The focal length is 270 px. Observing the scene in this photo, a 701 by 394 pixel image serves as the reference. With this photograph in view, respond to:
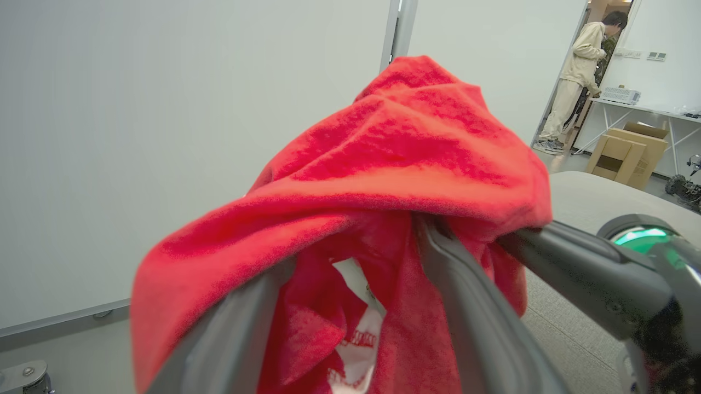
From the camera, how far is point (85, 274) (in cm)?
49.4

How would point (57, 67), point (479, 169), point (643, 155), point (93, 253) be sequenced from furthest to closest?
point (643, 155), point (93, 253), point (57, 67), point (479, 169)

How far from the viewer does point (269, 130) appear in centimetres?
58.2

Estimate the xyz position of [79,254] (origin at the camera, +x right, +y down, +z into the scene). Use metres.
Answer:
(-0.510, 0.126, 0.476)

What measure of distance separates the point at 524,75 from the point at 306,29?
0.91 metres

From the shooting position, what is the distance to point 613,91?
2927 mm

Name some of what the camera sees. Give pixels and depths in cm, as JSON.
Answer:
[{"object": "person", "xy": [577, 71], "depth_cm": 289.7}]

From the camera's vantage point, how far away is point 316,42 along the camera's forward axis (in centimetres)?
55.6

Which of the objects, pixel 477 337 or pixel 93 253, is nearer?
pixel 477 337

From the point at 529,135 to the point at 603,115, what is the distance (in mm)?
2950

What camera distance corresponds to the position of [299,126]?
616 mm

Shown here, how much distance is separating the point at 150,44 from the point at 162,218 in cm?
32.4

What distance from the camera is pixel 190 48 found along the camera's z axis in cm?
44.2

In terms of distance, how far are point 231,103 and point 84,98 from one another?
0.22m

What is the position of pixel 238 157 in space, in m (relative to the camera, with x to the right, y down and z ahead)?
(-0.240, -0.066, 0.569)

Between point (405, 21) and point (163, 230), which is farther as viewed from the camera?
point (405, 21)

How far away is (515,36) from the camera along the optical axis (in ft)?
2.92

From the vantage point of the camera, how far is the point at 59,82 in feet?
1.21
